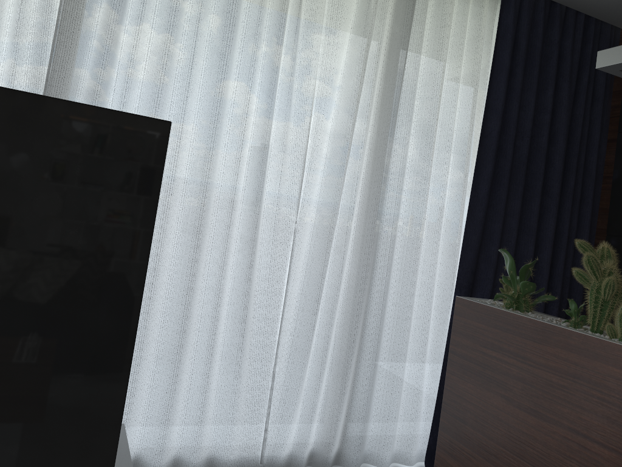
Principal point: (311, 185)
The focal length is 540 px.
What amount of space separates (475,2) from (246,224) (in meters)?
1.72

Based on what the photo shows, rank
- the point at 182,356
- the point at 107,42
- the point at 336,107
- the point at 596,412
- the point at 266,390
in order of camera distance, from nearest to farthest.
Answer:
the point at 596,412 → the point at 107,42 → the point at 182,356 → the point at 266,390 → the point at 336,107

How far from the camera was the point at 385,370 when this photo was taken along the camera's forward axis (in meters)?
2.68

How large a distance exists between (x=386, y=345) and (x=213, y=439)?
36.5 inches

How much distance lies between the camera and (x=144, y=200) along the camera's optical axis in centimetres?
92

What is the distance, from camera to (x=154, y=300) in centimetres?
220

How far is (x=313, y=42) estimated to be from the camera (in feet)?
8.13

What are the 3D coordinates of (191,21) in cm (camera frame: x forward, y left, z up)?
(228, 51, 70)

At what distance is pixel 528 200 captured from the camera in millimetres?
2956

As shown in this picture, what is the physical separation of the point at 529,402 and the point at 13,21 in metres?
2.21

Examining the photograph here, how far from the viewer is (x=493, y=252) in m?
2.83

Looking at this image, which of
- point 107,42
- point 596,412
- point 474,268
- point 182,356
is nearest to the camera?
point 596,412

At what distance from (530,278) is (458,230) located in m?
0.52

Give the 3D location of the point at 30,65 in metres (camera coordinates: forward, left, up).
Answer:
(2.07, 1.08, 0.46)

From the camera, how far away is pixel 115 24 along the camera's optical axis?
209cm

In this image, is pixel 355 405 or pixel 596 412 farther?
pixel 355 405

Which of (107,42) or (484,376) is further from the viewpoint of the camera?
(107,42)

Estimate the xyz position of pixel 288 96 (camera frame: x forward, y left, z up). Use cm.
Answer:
(242, 10, 40)

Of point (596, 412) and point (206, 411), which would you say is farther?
point (206, 411)

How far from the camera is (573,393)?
1.44 metres

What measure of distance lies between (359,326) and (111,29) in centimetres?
169

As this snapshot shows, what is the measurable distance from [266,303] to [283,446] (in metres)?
0.66

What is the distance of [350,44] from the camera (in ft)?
8.54
